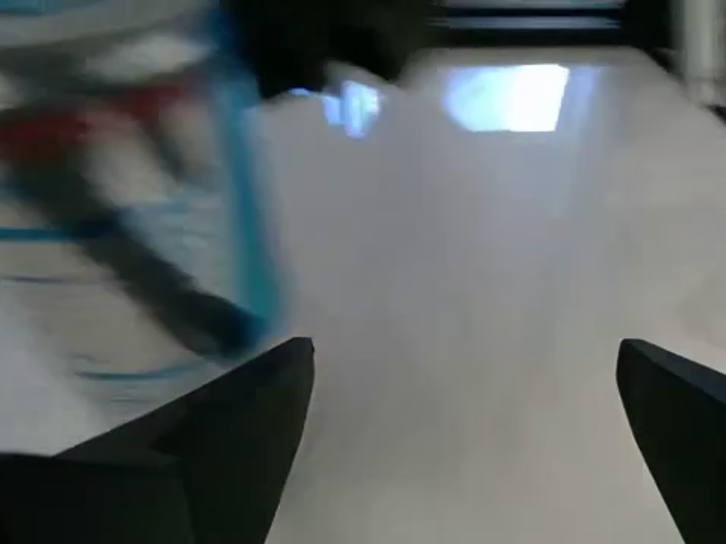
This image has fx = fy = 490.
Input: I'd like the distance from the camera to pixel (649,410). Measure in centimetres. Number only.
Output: 8.6
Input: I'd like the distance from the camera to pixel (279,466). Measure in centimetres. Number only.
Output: 9.0
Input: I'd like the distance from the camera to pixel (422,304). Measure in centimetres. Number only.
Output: 20.8
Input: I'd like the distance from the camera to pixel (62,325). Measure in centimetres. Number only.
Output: 20.7
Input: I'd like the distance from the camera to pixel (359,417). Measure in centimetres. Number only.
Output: 17.1
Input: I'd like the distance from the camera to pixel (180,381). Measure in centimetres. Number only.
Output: 18.5
